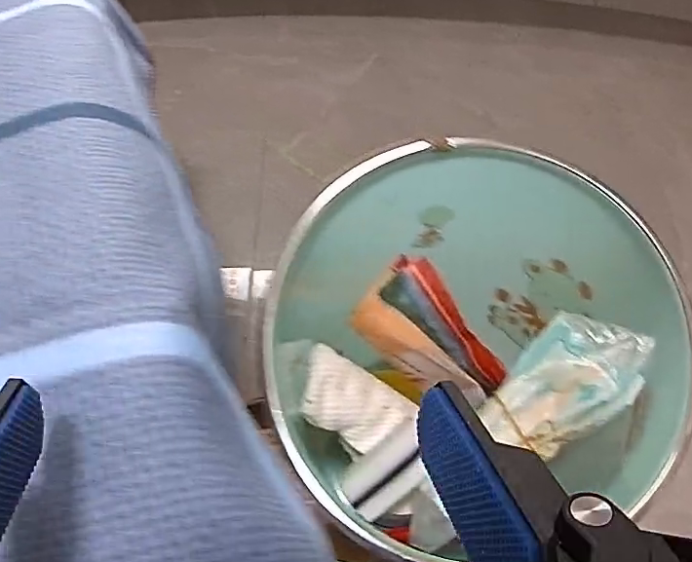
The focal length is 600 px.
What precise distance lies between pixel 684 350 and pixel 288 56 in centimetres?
96.7

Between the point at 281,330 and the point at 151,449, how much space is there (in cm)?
16.2

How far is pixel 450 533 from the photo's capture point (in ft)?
1.022

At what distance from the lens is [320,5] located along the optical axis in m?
1.133

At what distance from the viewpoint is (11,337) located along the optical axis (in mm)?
135

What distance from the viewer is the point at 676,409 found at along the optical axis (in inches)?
10.03

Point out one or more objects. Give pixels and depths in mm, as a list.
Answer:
- orange packet (404, 331): 355 mm
- teal bin (566, 218): 334 mm
- tissue pack (576, 374): 299 mm

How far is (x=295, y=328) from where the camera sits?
1.028 ft

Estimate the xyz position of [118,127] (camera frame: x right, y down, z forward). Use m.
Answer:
(-0.081, -0.056, 0.201)

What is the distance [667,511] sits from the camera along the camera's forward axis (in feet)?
1.977

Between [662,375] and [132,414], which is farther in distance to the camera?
[662,375]

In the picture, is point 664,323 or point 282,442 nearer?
point 282,442

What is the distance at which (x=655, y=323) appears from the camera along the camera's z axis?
292 millimetres

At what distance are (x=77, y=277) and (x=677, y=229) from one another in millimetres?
947

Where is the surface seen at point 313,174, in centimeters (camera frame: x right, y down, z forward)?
(-4.7, -15.8, 88.9)

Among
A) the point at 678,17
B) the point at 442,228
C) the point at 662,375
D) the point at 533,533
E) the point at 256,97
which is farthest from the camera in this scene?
the point at 678,17

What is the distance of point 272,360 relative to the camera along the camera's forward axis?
0.256 metres

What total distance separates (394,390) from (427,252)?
9.0 centimetres
